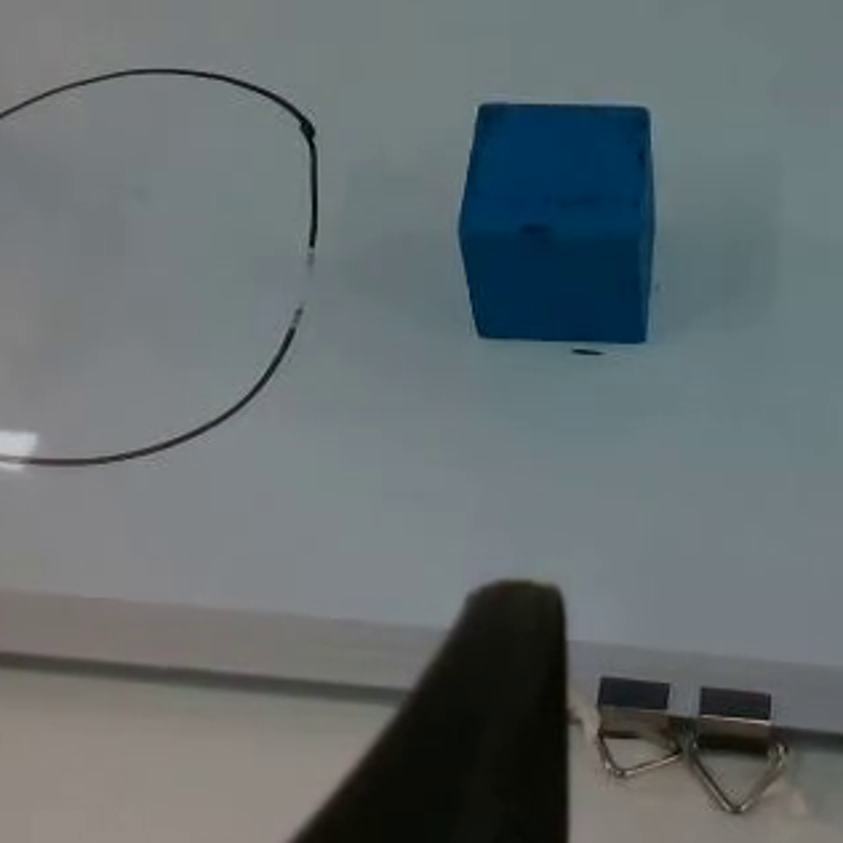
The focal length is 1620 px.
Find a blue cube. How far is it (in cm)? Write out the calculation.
Pixel: (558, 212)
Edge pixels: (556, 105), (556, 340)
Span in pixels = 340 − 105 = 235 px
Actual span ≈ 6.6 cm
Depth = focal length × actual span / span in pixels = 1620 × 6.6 / 235 = 45.5 cm
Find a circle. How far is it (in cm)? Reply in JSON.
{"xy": [78, 292], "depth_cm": 48.7}
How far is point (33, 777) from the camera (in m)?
0.394
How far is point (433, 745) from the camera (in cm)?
9.3
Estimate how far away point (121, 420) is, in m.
0.456
